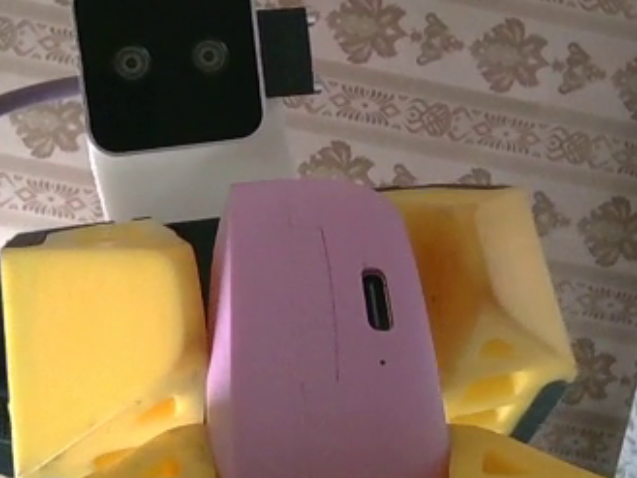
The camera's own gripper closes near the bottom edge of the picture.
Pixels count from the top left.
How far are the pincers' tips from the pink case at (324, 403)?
2.0 centimeters
